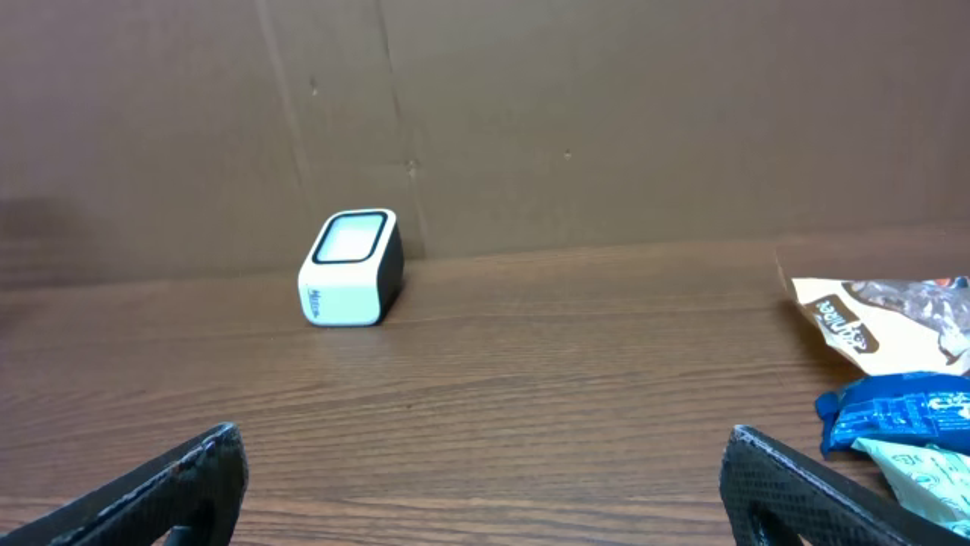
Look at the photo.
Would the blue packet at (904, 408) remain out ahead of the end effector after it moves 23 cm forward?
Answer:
Nope.
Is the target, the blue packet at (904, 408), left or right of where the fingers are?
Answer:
right
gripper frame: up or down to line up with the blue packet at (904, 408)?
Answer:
Down.
